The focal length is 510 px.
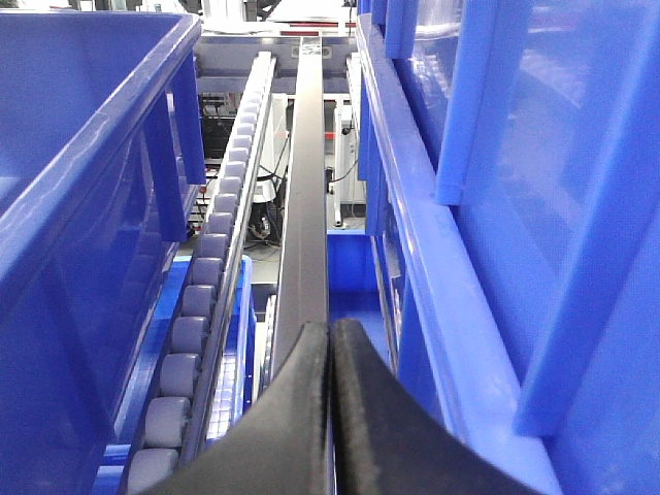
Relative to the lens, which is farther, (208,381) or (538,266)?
(208,381)

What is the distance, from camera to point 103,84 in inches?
18.87

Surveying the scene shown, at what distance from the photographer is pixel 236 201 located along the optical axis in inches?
21.12

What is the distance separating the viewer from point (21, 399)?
0.20m

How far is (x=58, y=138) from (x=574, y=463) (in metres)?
0.53

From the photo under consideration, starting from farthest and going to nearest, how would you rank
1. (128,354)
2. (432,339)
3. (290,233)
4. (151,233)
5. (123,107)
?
(290,233), (151,233), (128,354), (123,107), (432,339)

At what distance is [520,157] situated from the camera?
0.480 feet

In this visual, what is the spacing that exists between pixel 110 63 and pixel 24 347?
342 millimetres

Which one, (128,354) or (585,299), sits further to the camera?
(128,354)

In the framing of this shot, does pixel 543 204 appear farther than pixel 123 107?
No

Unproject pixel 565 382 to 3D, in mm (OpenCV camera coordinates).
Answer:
(49, 32, 107)

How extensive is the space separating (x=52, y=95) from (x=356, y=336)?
485mm

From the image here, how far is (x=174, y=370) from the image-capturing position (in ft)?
1.15

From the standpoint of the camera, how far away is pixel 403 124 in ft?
0.91

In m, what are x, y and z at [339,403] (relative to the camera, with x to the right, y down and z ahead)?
(0.002, 0.033, 0.097)

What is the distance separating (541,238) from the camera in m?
0.13

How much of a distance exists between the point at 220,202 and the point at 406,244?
35.9cm

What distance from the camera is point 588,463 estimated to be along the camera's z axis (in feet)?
0.34

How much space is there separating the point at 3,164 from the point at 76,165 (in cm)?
36.6

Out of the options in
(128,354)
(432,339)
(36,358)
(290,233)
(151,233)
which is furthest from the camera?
(290,233)

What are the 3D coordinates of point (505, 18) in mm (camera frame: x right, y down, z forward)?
(54, -66, 158)

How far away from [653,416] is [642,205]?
0.114 feet

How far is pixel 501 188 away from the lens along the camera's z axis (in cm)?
16.0
